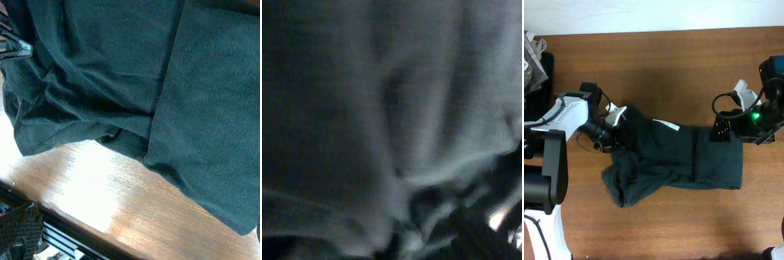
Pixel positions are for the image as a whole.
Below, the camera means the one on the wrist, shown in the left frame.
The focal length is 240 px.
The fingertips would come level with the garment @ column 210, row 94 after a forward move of 14 cm.
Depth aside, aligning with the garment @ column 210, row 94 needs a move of 6 cm to the right and 1 cm up.
